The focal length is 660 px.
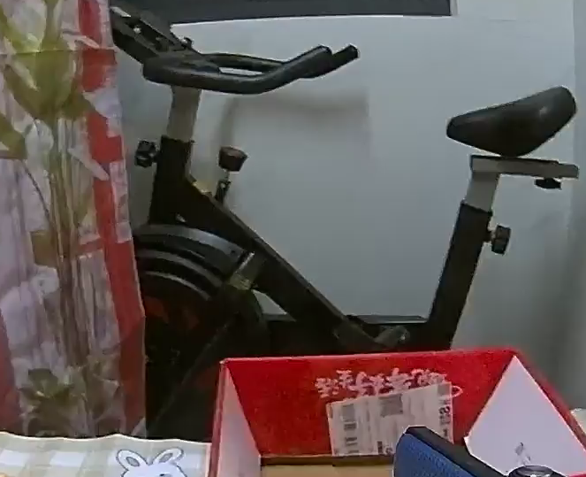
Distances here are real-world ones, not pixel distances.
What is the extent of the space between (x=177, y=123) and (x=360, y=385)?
2.537ft

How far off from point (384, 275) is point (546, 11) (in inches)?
28.33

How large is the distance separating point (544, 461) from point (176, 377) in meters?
0.974

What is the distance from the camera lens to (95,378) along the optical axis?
1099mm

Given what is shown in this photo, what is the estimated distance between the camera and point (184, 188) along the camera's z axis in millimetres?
1291

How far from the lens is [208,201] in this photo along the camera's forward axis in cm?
128.8

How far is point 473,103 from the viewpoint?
56.10 inches

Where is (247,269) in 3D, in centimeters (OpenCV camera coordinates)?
(-8.8, 6.1, 130.1)

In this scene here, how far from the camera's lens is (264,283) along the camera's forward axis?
4.353 ft

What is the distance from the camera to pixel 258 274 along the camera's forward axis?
1321mm

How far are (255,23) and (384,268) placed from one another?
64.0cm

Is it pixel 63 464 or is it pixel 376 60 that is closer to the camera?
pixel 63 464

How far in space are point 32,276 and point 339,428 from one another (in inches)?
20.56

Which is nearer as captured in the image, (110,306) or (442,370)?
(442,370)

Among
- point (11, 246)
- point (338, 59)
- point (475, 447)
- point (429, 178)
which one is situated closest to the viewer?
point (475, 447)

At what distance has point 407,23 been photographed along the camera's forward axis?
140.9 centimetres

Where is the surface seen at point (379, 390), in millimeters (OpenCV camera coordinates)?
(90, 152, 656)

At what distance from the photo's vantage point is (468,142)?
1.163 metres

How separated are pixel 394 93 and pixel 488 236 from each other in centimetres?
42.6

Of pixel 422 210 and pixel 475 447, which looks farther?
pixel 422 210

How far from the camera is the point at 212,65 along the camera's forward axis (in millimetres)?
1079

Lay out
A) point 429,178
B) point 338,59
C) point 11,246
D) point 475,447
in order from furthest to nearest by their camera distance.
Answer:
point 429,178 > point 338,59 > point 11,246 > point 475,447

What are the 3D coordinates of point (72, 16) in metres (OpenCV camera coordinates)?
(-0.344, -0.363, 0.982)
